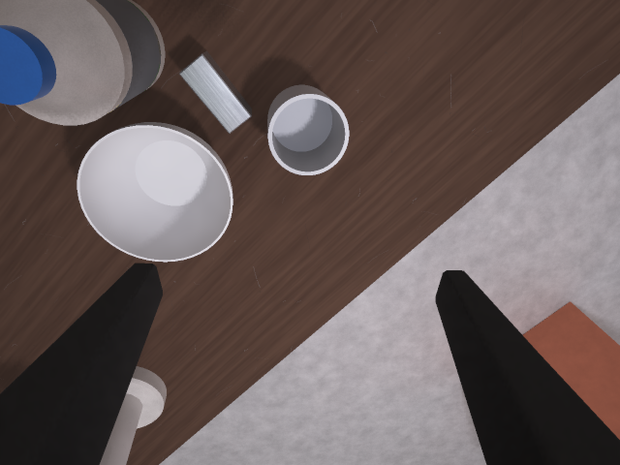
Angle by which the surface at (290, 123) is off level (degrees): 0
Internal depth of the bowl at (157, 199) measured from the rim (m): 0.05
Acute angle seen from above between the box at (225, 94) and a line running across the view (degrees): 55
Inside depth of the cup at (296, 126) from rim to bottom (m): 0.05
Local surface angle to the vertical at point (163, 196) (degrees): 90
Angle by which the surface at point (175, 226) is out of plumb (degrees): 32
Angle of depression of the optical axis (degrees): 61
